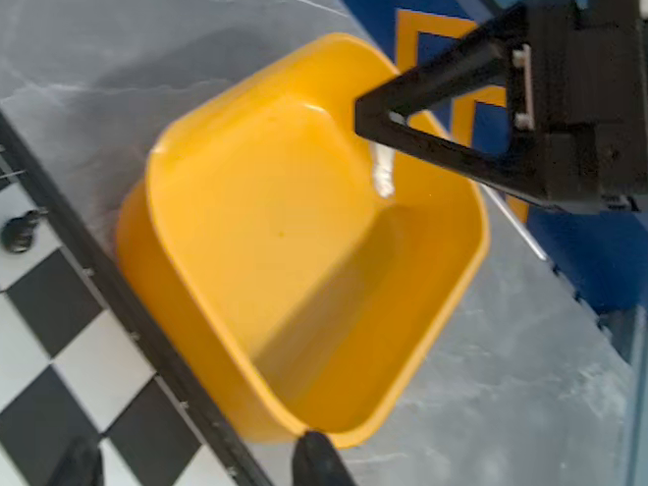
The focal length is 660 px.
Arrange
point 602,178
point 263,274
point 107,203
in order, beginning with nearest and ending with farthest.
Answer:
point 602,178 → point 107,203 → point 263,274

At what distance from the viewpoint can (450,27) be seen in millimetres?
635

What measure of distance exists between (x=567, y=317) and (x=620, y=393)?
0.219 feet

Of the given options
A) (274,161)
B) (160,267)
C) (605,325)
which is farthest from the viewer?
(605,325)

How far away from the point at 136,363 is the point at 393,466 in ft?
0.596

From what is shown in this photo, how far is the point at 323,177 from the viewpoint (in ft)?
1.550

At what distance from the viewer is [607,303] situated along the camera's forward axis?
73.3 centimetres

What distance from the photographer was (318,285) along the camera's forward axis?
43.4cm

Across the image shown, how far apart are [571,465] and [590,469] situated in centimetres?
2.1

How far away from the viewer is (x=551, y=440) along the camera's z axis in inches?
21.32

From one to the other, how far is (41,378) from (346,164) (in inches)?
10.88

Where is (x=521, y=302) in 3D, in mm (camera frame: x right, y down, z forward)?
(149, 37, 584)

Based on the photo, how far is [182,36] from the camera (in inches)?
17.04

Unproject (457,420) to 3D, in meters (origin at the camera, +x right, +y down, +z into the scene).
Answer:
(0.079, 0.101, 0.482)

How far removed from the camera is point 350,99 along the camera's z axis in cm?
48.4

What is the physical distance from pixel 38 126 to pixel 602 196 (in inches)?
10.56

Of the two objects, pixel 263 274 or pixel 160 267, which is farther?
pixel 263 274

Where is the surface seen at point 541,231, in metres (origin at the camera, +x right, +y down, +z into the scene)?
(0.208, -0.019, 0.721)

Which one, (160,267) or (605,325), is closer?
(160,267)

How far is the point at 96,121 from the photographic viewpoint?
0.364 m

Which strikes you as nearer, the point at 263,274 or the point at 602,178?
the point at 602,178

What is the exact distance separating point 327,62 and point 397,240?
13.0 cm

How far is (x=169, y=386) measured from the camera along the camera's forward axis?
32.2 cm
